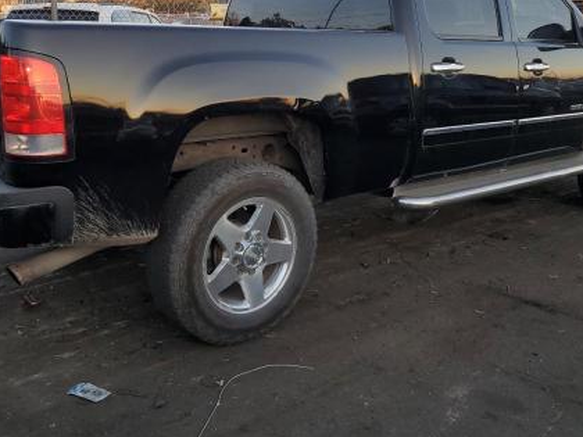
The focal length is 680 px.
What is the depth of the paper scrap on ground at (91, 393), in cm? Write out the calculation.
Edges: (71, 386), (107, 398)
Real span ~ 15.5 cm
Span in pixels = sqrt((107 - 71)**2 + (398 - 386)**2) = 38 px
Depth = focal length * real span / span in pixels = 680 * 15.5 / 38 = 277.4 cm
